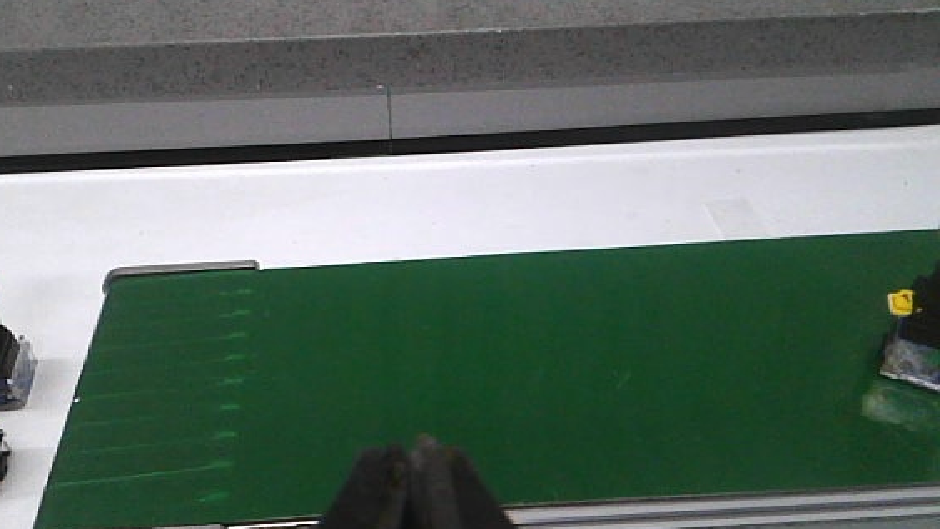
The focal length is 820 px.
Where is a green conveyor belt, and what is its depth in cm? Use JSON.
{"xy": [670, 367], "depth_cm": 36.8}
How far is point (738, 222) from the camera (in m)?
0.545
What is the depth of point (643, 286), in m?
0.406
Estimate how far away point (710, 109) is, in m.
0.602
